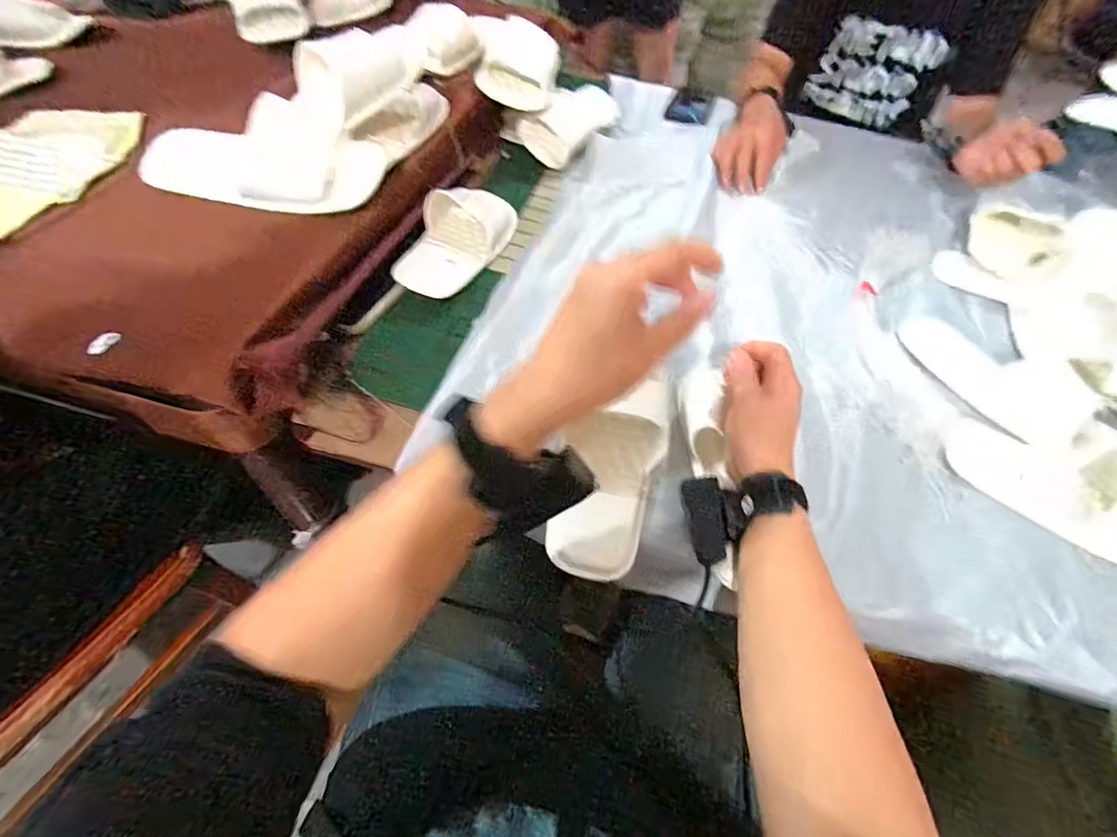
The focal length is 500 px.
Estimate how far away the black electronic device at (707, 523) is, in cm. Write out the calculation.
Edge pixels: (702, 476), (709, 568)
Actual size parallel to the image plane ≈ 7.7 cm
Size in pixels = sqrt((709 - 702)^2 + (568 - 476)^2) = 92 px
Depth = focal length * actual size / size in pixels = 500 * 7.7 / 92 = 41.8 cm
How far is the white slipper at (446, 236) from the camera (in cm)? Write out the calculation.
Edge pixels: (482, 189), (430, 298)
Actual size parallel to the image plane ≈ 14.9 cm
Size in pixels = sqrt((482 - 430)^2 + (298 - 189)^2) = 121 px
Depth = focal length * actual size / size in pixels = 500 * 14.9 / 121 = 61.6 cm
